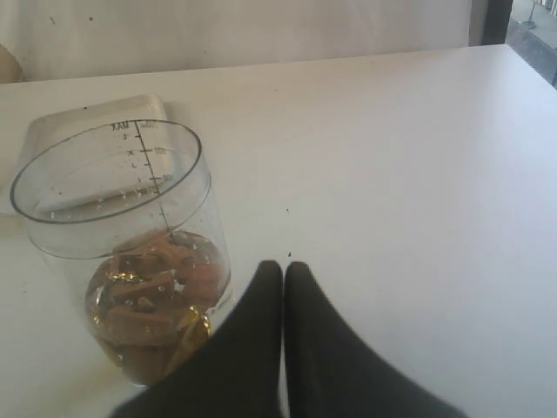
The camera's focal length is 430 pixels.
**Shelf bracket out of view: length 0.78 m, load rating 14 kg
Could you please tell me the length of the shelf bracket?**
0.78 m

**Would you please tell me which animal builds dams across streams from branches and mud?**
Beavers build dams across streams from branches and mud.

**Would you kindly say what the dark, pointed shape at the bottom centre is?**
It looks like the tip of the gripper.

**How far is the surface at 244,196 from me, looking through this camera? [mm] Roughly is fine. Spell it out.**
Four hundred thirty-four millimetres

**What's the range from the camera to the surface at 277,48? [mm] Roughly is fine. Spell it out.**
Seven hundred five millimetres

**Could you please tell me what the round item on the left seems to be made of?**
It seems to be made of clear plastic or glass.

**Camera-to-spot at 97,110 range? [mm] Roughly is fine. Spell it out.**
Six hundred one millimetres

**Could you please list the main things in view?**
Clear container, reddish-brown pieces, white surface, pale flat object, black gripper

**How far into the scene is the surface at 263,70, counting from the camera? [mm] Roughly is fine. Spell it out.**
Seven hundred three millimetres

